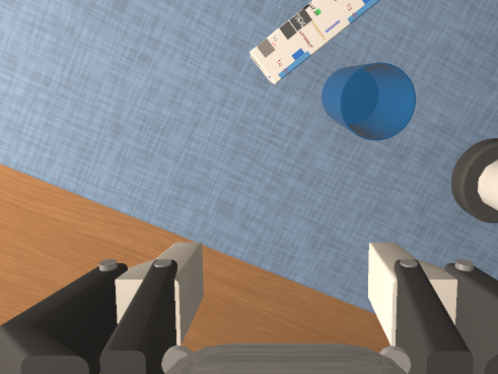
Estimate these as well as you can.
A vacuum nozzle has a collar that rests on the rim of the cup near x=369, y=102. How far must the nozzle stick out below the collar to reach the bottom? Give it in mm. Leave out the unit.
81
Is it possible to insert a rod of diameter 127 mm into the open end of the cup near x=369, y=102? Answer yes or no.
no
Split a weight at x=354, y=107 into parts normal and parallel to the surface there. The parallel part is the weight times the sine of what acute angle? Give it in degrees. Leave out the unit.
0
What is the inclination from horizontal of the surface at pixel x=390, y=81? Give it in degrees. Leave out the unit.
89
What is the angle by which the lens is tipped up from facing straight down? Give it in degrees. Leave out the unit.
17
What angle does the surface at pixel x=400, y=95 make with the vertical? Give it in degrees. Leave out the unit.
1
